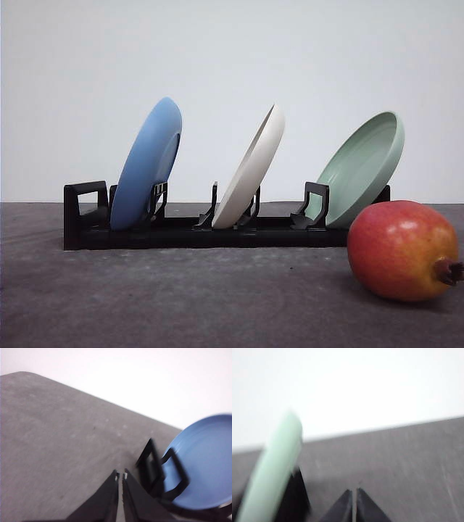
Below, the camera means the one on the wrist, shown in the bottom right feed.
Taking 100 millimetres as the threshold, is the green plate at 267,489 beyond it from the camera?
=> Yes.
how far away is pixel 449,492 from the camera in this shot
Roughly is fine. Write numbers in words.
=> Three hundred ninety millimetres.
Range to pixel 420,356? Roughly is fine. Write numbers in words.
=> Six hundred sixty millimetres.
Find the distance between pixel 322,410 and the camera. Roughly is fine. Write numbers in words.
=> Seven hundred thirty-one millimetres.
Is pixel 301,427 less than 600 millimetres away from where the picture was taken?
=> Yes.
